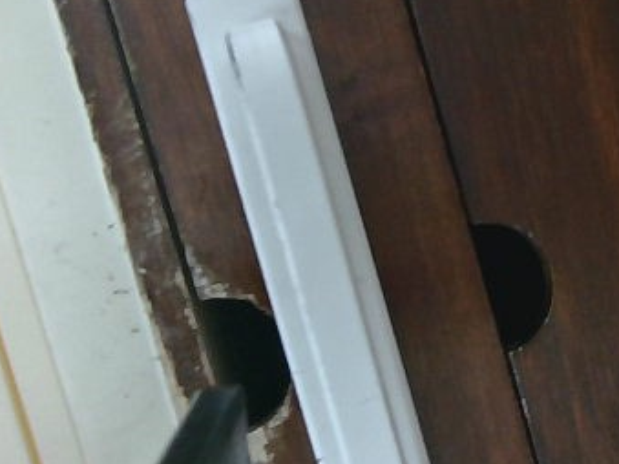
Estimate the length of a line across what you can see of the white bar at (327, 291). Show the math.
Actual size ≈ 2.6 cm
Edge pixels: (275, 306), (377, 277)
Size in pixels = √((377 - 275)² + (306 - 277)²) = 106 px
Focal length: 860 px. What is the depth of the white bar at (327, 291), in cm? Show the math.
Distance from the camera = focal length · actual size / size in pixels = 860 · 2.6 / 106 = 21.1 cm
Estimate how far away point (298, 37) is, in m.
0.22
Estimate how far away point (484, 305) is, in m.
0.24
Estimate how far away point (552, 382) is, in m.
0.25
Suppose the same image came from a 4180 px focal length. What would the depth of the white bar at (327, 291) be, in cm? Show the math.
Distance from the camera = focal length · actual size / size in pixels = 4180 · 2.6 / 106 = 102.5 cm
